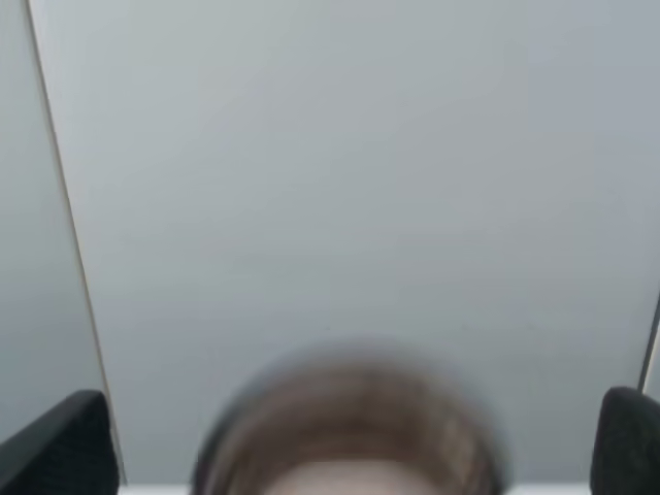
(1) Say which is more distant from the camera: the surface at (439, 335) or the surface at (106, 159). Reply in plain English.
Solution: That would be the surface at (439, 335).
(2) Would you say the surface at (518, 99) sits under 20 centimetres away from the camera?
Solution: no
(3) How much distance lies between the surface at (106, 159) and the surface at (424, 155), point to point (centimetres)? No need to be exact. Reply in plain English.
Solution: About 19 centimetres.
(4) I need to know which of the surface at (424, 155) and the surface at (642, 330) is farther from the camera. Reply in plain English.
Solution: It's the surface at (642, 330).
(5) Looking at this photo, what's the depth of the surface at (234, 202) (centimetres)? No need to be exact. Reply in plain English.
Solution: About 40 centimetres from the camera.
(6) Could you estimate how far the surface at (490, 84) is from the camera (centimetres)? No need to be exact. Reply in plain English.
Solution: Approximately 37 centimetres.
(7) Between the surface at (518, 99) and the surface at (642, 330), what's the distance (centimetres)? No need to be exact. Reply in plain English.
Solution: I'd say 20 centimetres.
